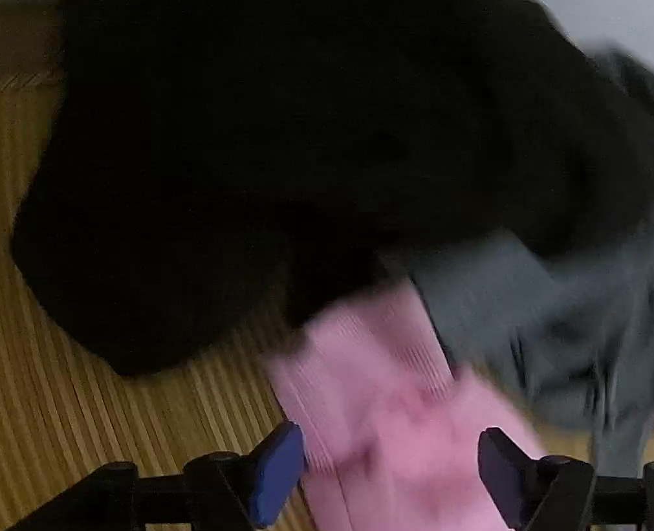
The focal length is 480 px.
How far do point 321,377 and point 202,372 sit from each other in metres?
0.046

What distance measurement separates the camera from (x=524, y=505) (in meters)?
0.087

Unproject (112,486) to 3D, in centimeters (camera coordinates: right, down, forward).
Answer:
(-4.5, 4.2, 8.3)

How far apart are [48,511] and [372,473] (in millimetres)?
144

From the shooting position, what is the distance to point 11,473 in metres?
0.123

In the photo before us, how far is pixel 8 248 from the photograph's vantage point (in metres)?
0.148

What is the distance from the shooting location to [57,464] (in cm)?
13.4

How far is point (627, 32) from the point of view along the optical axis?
0.527 metres

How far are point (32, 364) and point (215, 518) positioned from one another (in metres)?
0.108

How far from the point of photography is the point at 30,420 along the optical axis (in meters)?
0.134

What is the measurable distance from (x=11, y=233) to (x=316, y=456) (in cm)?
14.8

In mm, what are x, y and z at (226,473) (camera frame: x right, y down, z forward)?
(-23, 43, 95)

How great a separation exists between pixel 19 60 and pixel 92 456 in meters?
0.165

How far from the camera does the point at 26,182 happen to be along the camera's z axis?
15.9 centimetres

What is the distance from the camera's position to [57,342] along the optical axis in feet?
0.491

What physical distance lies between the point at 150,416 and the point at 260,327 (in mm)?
60

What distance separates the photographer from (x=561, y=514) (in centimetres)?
6.6

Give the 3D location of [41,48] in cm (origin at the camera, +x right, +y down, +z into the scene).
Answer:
(-13.2, -9.9, 17.6)
